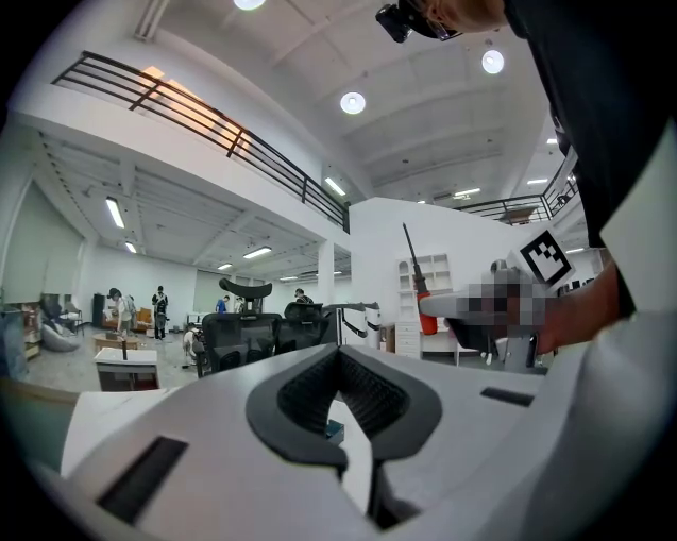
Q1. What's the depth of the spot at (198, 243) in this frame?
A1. roughly 3.35 m

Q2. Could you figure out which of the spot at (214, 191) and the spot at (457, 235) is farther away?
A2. the spot at (457, 235)

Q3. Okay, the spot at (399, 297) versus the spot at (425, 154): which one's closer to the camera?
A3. the spot at (399, 297)

